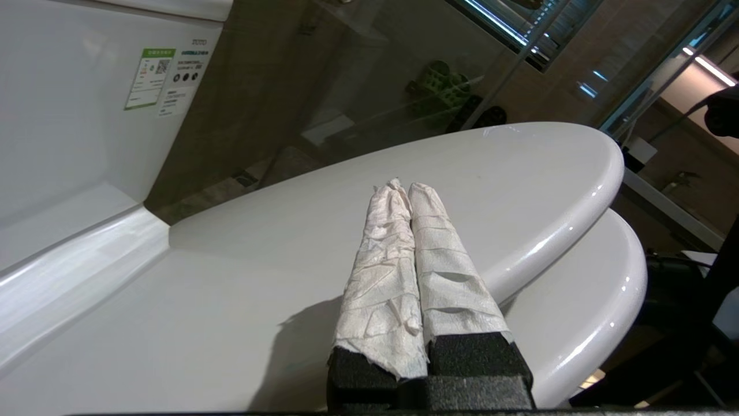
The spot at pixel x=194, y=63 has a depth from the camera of 16.1in.
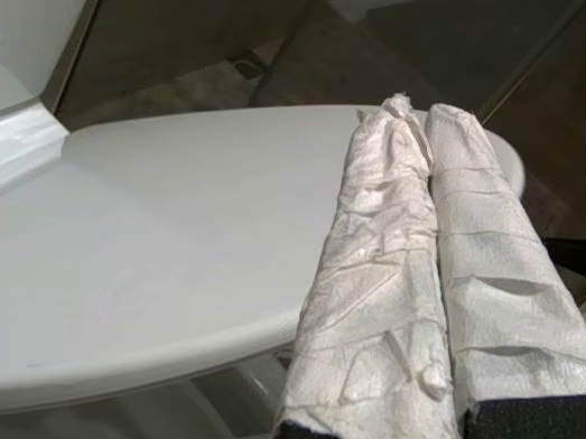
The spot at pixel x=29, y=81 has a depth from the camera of 26.7in.
